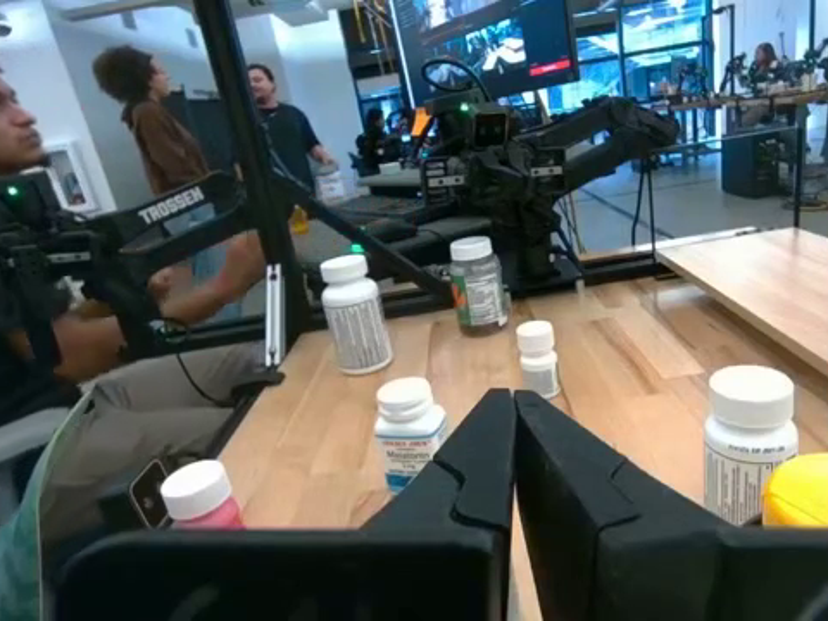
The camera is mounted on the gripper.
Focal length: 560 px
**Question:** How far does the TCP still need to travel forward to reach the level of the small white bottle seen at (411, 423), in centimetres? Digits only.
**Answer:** 24.2

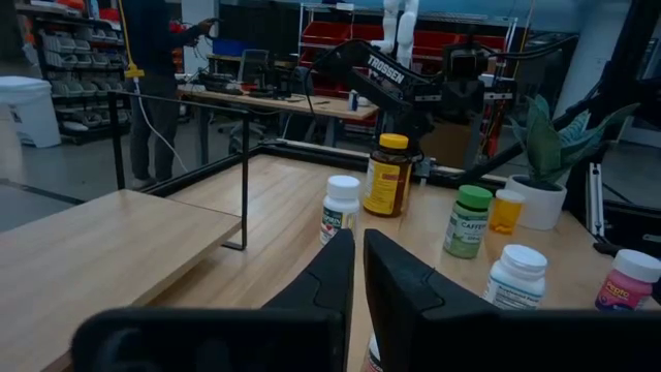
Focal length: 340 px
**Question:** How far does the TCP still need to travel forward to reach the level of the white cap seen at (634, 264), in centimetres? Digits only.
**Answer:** 21.5

